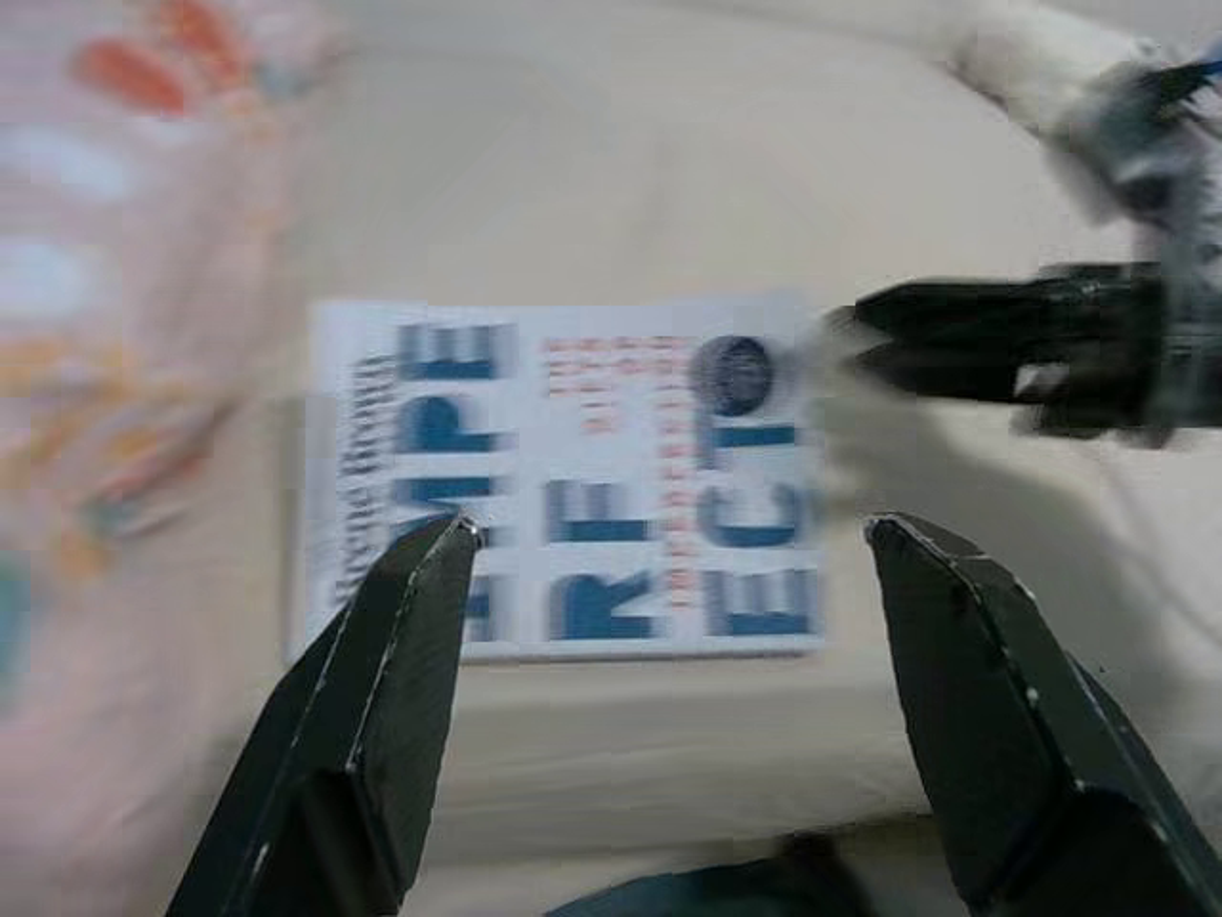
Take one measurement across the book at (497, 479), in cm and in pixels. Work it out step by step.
Actual size ≈ 20.3 cm
Edges: (305, 483), (815, 475)
Size in pixels = √((815 − 305)² + (483 − 475)²) = 510 px
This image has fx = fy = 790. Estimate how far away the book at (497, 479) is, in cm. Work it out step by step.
Depth = focal length × actual size / size in pixels = 790 × 20.3 / 510 = 31.4 cm
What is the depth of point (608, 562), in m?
0.31
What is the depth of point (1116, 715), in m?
0.07
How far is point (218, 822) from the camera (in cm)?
6.4
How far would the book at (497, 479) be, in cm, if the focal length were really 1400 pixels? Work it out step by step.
Depth = focal length × actual size / size in pixels = 1400 × 20.3 / 510 = 55.7 cm
